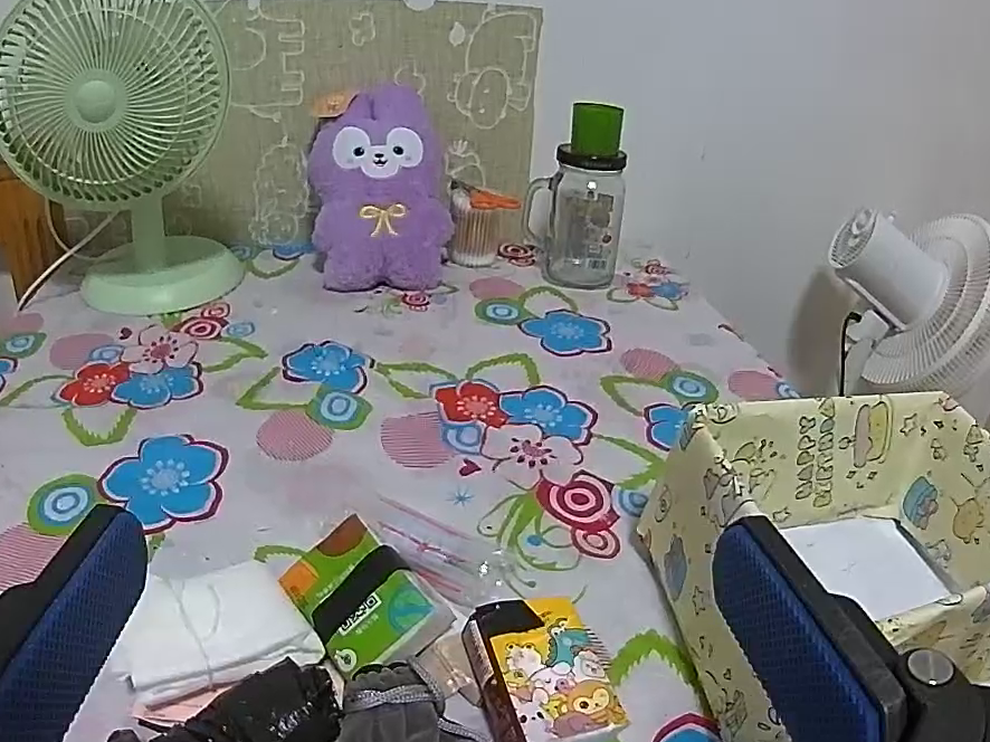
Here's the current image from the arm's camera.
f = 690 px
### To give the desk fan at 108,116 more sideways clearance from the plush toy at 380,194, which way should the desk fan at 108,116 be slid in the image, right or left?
left

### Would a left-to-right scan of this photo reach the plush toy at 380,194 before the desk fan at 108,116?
no

